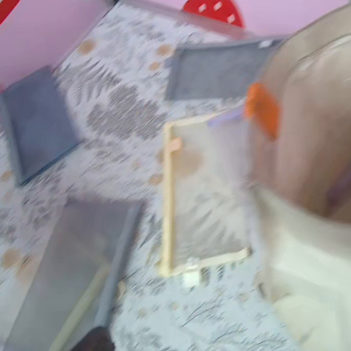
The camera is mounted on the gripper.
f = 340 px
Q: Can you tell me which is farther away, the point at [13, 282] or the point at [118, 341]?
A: point at [13, 282]
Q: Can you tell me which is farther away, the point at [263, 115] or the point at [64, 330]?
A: point at [64, 330]
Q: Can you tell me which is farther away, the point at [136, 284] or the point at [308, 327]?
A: point at [136, 284]
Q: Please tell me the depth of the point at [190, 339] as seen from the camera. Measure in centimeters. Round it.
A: 41
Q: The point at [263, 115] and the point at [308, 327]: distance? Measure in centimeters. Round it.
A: 25
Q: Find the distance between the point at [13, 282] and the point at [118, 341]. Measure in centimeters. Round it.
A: 19
